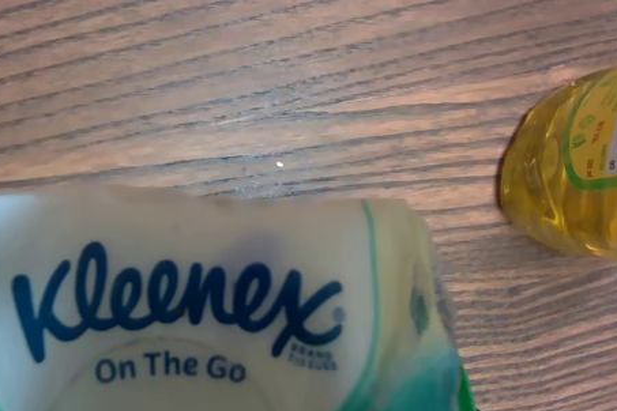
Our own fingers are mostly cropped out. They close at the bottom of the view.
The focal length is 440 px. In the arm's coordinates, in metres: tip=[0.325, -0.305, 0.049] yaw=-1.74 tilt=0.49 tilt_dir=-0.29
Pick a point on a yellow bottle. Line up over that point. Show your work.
Yellow bottle: at (595, 162)
Spot straight below the gripper: (240, 350)
Offset right in the picture ≈ 0.090 m
Offset up in the picture ≈ 0.056 m
Picture right, in the arm's axes = (cos(yaw), sin(yaw)) = (cos(-1.74), sin(-1.74)) = (-0.168, -0.986)
Picture up, in the arm's axes = (-sin(yaw), cos(yaw)) = (0.986, -0.168)
Move = offset right · picture right + offset up · picture up = 0.090 · (-0.168, -0.986) + 0.056 · (0.986, -0.168) = (0.040, -0.098) m
New position = tip + move = (0.325, -0.305) + (0.040, -0.098) = (0.365, -0.403) m
Distance to move = √(0.040² + (-0.098)²) = 0.106 m
Lined up already (within 0.02 m)? 0.106 ≥ 0.02, so no
